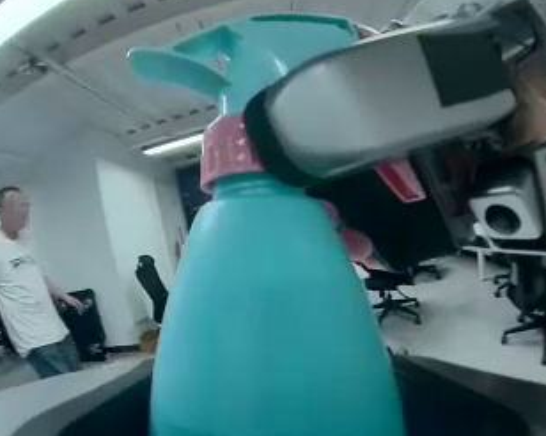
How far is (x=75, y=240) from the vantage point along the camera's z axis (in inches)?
119.31

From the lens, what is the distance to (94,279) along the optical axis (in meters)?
3.029

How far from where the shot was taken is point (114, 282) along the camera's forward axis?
3.037 meters

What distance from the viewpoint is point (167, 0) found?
1569mm

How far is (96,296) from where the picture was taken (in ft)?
9.930

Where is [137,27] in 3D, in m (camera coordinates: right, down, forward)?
(-0.964, -1.379, 1.591)

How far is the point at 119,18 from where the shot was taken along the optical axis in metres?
1.587

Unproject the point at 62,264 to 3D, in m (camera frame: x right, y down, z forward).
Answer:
(-2.817, 0.606, 3.031)

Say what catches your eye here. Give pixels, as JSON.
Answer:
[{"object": "pink collar", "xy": [227, 155]}, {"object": "teal bottle", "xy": [275, 433]}]

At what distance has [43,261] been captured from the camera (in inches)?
119.60

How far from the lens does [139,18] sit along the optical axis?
158.5cm
